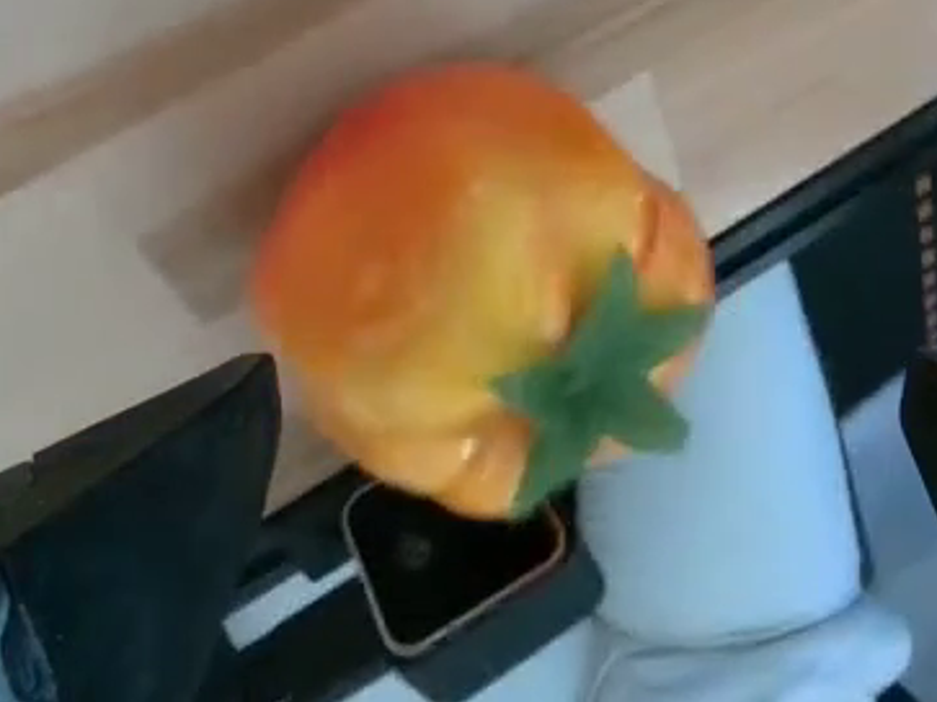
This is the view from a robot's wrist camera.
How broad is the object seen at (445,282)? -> around 7.4 cm
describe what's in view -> A rounded orange-red fruit or vegetable with a green star-shaped top is in the foreground, with black gripper parts, a dark rounded-square device and a pale blue-white object around it, and a light wood-look surface behind.
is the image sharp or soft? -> Soft and a bit blurry
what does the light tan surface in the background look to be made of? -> It looks like wood or a wood-effect laminate.
